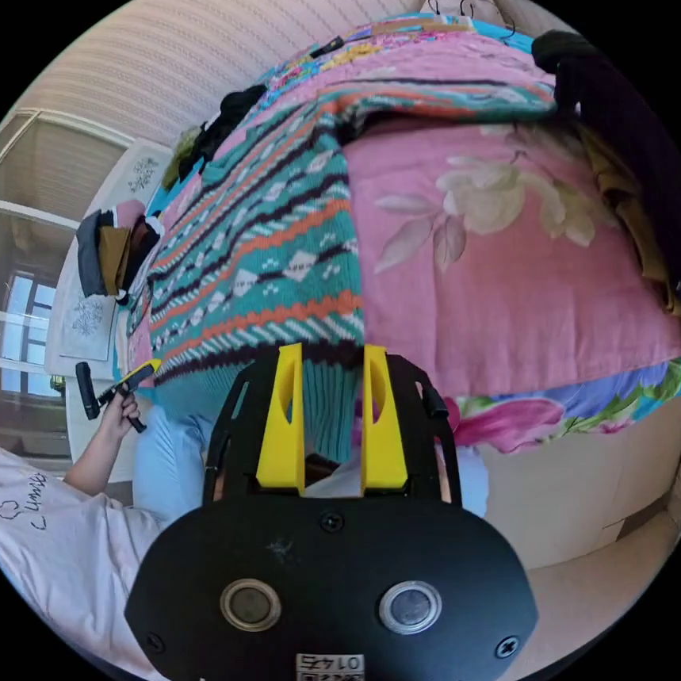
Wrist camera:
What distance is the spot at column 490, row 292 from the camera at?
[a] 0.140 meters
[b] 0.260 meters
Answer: [a]
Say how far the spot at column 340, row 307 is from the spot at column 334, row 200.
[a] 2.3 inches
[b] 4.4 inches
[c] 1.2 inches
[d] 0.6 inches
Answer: [b]
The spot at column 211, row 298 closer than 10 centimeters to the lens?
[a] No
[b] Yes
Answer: [a]
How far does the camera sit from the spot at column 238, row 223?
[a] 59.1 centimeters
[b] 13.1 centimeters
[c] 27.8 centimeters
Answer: [c]
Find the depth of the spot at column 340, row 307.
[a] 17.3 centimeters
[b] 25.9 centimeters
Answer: [a]
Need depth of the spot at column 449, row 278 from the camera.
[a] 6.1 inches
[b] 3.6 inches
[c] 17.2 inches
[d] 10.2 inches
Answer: [a]
